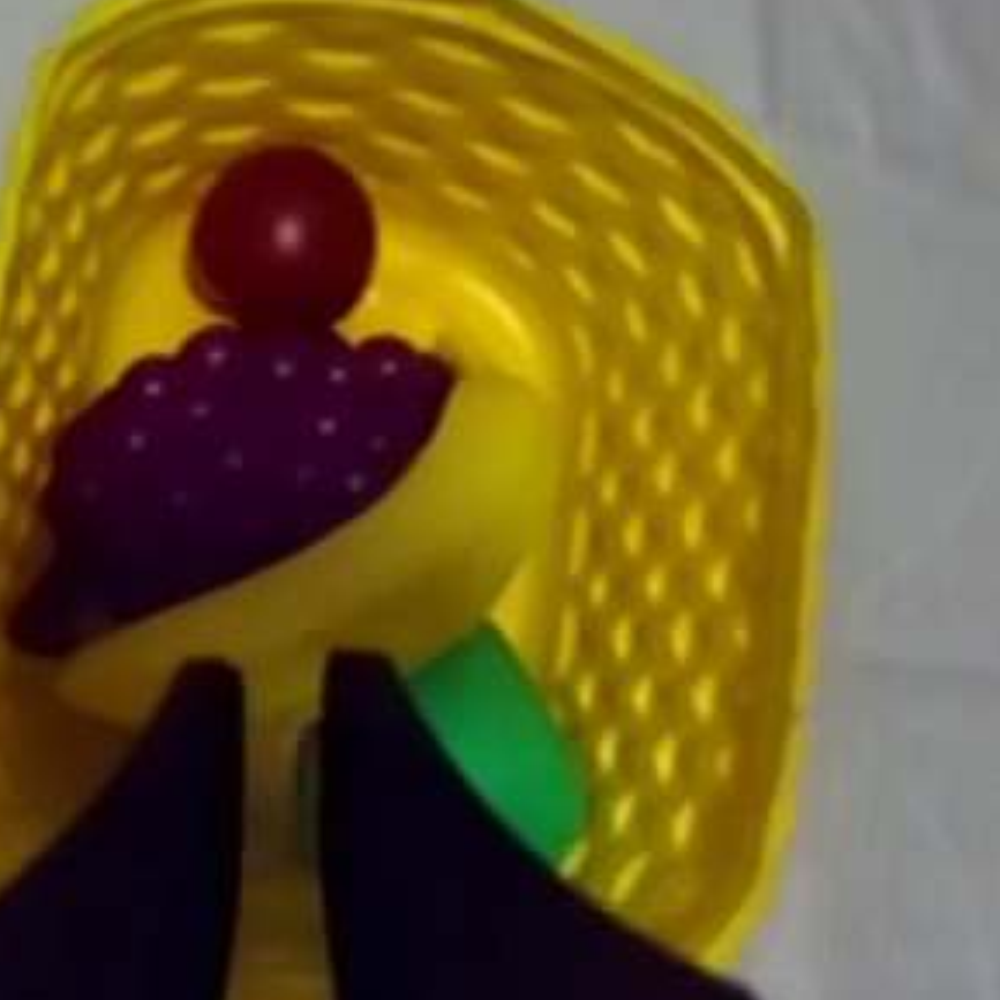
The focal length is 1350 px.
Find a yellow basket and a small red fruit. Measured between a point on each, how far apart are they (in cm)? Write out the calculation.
Yellow basket: at (600, 261), depth ≈ 34.6 cm
Small red fruit: at (285, 230), depth ≈ 32.0 cm
Offset across the image ≈ 8.1 cm
Depth offset = 34.6 - 32.0 = 2.6 cm
Total distance = sqrt(offset across the image^2 + depth offset^2) = sqrt(8.1^2 + 2.6^2) = 8.5 cm
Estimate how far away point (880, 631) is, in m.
0.38
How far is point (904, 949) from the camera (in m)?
0.36
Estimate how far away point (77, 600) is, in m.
0.30
